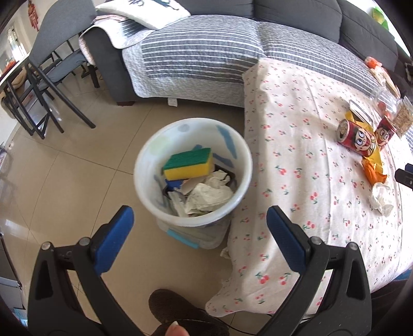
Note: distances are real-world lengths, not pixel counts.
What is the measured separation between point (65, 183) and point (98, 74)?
46.35 inches

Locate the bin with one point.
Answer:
(242, 165)

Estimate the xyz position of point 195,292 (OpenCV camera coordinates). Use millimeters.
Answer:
(-15, 407, 375)

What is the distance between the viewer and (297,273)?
13.1 cm

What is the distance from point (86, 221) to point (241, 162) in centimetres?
64.3

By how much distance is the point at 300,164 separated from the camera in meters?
0.210

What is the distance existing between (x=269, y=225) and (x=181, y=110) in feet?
2.390

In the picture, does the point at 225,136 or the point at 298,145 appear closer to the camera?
the point at 298,145

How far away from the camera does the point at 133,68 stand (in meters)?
0.546

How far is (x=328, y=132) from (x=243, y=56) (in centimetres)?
35.4

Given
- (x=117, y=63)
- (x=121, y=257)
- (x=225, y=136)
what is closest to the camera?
(x=225, y=136)

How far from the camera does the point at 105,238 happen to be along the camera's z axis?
0.065 meters

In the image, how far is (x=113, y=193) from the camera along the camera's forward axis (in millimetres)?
563

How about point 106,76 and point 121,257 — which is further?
point 106,76

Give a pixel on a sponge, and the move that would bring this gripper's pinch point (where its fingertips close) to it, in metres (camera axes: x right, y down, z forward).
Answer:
[189, 162], offset (-0.018, -0.034, 0.156)

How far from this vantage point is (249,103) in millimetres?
411

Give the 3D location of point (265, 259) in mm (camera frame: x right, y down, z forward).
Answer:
(78, 116, 153)

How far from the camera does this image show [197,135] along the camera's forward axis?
313 mm

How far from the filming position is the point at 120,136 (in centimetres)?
71.1
